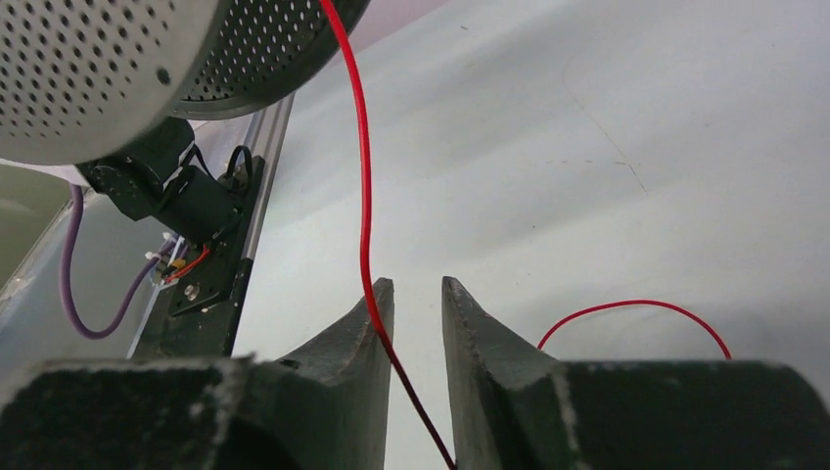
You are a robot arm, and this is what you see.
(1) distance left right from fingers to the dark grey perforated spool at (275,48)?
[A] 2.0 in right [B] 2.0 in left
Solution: B
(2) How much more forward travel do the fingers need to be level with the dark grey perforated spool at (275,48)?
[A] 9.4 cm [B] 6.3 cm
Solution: B
